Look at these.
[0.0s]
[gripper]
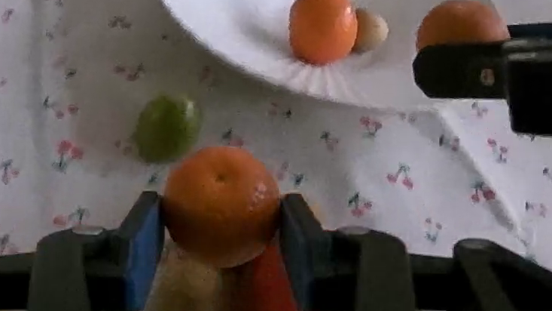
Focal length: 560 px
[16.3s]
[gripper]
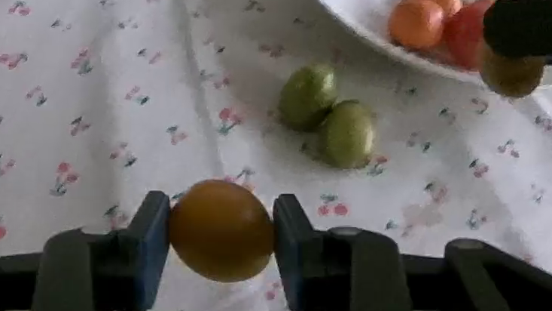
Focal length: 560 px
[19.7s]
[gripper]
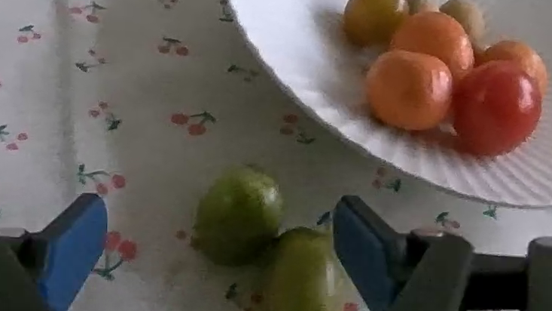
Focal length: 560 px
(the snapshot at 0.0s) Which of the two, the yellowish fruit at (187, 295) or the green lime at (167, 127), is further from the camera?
The green lime
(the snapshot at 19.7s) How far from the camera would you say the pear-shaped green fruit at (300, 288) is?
0.161 m
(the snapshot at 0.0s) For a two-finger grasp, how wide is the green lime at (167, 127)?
0.029 m
